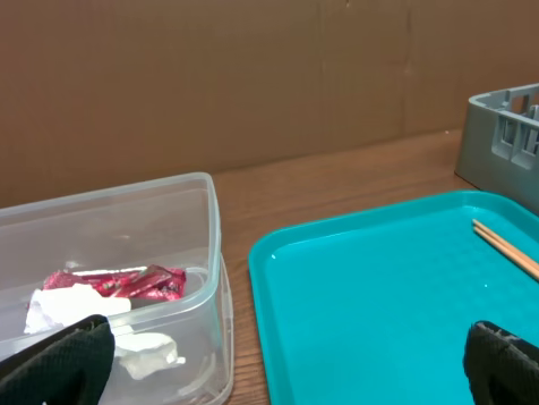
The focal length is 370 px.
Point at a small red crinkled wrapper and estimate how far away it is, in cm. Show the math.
Position in the image: (152, 283)
Edges: (51, 275), (183, 284)
Size in pixels = sqrt((183 - 51)^2 + (284 - 275)^2) = 132 px
Actual size: about 11.3 cm
Depth = focal length * actual size / size in pixels = 370 * 11.3 / 132 = 31.7 cm
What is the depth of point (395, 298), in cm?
32.5
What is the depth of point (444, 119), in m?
0.65
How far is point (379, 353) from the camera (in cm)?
28.0
